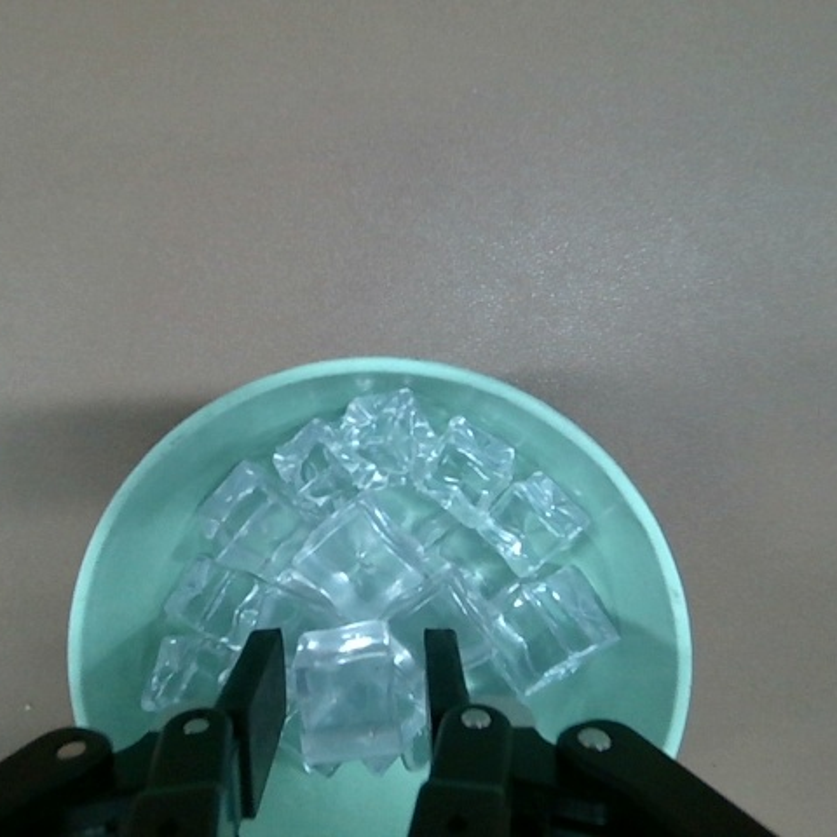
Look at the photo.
Prompt: For a 0.38 inches opening, is the ice @ (x=534, y=523) narrow enough?
Response: no

Prompt: So how far away from us is the ice @ (x=534, y=523) in this picture? Answer in inches. Round it.
Response: 6 inches

Prompt: i need the depth for the smooth matt green bowl @ (x=633, y=684)
Answer in inches. Round it.
Response: 6 inches

